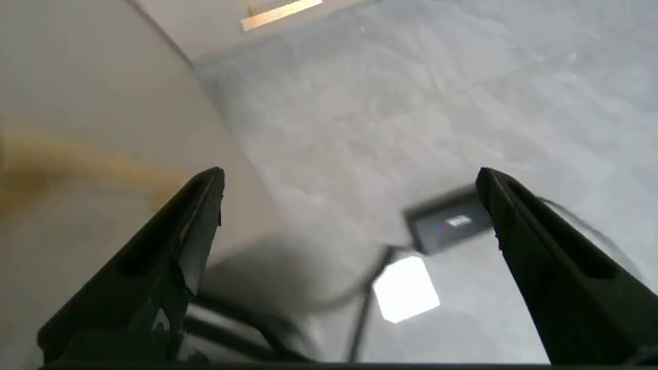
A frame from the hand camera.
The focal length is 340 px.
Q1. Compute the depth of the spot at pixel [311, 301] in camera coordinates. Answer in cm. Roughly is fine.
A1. 78cm

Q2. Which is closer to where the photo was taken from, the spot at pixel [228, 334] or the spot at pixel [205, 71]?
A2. the spot at pixel [228, 334]

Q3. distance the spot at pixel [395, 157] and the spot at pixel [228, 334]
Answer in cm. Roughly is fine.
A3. 51cm

